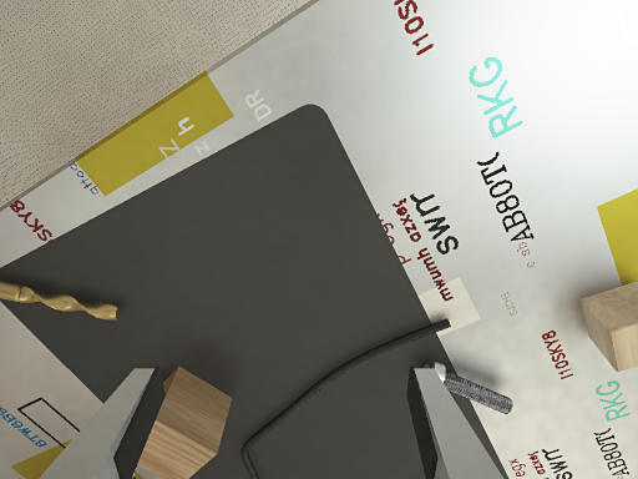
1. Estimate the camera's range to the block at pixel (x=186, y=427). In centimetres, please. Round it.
The block at pixel (x=186, y=427) lies at roughly 24 cm from the camera.
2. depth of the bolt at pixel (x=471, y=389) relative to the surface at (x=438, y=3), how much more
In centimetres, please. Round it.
Relative to the surface at (x=438, y=3), the bolt at pixel (x=471, y=389) is further back by 8 cm.
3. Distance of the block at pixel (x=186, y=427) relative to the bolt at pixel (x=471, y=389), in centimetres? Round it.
Straight-line distance, the bolt at pixel (x=471, y=389) to the block at pixel (x=186, y=427): 16 cm.
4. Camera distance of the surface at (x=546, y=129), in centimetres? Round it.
The surface at (x=546, y=129) appears at a camera distance of 19 cm.
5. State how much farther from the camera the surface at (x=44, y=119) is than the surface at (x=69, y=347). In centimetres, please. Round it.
The extra depth of the surface at (x=44, y=119) over the surface at (x=69, y=347) is 83 cm.
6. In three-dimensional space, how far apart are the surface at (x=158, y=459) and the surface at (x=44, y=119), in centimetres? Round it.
Measured in 3D, the distance from the surface at (x=158, y=459) to the surface at (x=44, y=119) is 112 cm.
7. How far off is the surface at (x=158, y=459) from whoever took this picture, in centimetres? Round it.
Seen from the camera, the surface at (x=158, y=459) lies at a depth of 24 cm.
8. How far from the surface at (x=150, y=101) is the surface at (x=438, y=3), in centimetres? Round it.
The segment joining the surface at (x=438, y=3) and the surface at (x=150, y=101) has a length of 103 cm.
